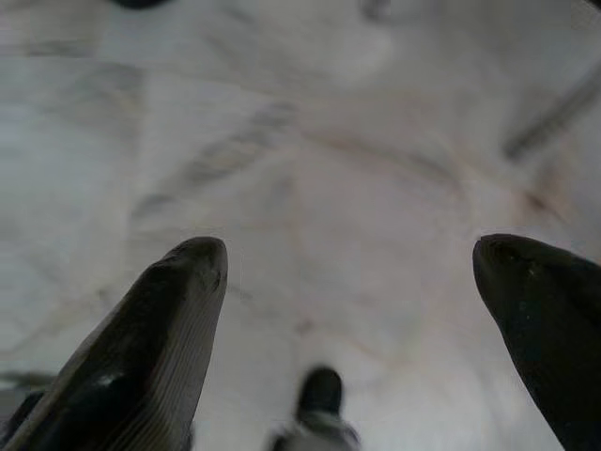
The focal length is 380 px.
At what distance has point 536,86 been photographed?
0.839 m

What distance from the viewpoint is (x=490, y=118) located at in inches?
32.75

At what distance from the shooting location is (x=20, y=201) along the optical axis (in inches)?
33.99

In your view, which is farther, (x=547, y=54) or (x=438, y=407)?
(x=547, y=54)

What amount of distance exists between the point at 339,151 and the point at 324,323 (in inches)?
14.20

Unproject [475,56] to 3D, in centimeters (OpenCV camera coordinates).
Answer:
(39.5, -36.7, 85.1)

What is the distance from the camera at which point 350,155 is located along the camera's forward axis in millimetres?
815

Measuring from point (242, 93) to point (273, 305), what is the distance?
0.465 meters

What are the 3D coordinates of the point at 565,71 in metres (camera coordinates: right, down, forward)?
(0.588, -0.329, 0.841)

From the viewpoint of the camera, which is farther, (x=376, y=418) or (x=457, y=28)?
(x=457, y=28)

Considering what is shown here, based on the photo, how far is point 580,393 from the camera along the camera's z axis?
6.4 cm

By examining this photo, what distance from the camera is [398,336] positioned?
0.653m

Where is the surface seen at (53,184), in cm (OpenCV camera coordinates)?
(-54.9, -8.3, 86.0)

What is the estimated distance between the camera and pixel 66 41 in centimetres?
89.3

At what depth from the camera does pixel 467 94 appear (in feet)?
2.760

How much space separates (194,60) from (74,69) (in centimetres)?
28.5

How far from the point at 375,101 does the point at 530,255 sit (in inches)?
32.23

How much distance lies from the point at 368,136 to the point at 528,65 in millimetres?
394

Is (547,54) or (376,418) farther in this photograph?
(547,54)

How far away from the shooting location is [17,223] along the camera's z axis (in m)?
0.858

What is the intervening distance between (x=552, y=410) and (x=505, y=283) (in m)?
0.025
